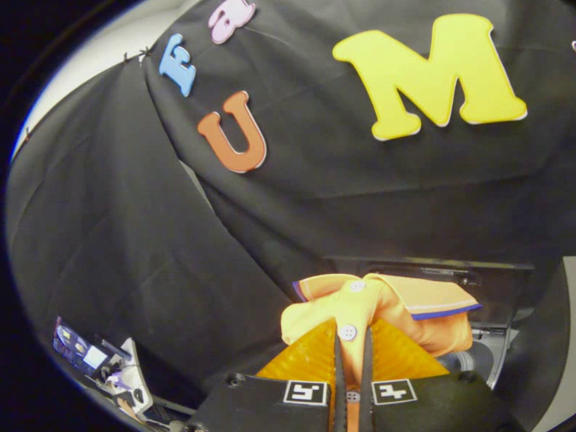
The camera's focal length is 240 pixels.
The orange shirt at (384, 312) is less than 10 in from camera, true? yes
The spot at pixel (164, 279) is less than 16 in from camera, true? no
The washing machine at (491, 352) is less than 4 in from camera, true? no
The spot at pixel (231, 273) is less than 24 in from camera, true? no
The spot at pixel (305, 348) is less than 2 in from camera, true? no
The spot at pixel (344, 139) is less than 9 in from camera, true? no
